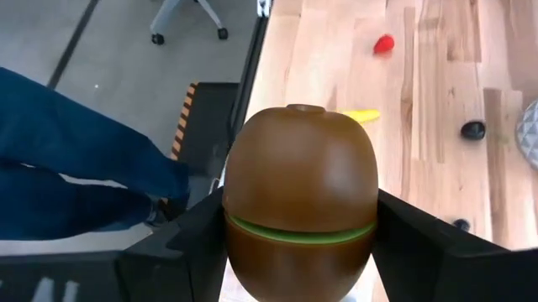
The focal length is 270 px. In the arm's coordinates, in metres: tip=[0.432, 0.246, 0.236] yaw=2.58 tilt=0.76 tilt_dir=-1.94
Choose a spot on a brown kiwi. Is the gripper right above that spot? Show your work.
Brown kiwi: pixel (298, 201)
Spot straight below the gripper: (300, 197)
Gap right in the picture ≈ 0.003 m
Gap up in the picture ≈ -0.009 m
Picture right, in the arm's axes = (cos(yaw), sin(yaw)) = (cos(2.58), sin(2.58)) = (-0.846, 0.533)
Picture up, in the arm's axes = (-sin(yaw), cos(yaw)) = (-0.533, -0.846)
Move = gap right * picture right + gap up * picture up = 0.003 * (-0.846, 0.533) + (-0.009) * (-0.533, -0.846) = (0.002, 0.009) m
Target = tip + move = (0.432, 0.246) + (0.002, 0.009) = (0.434, 0.255) m
Length of the move = sqrt(0.002^2 + 0.009^2) = 0.009 m
Lined up (within 0.02 m)? 0.009 < 0.02, so yes
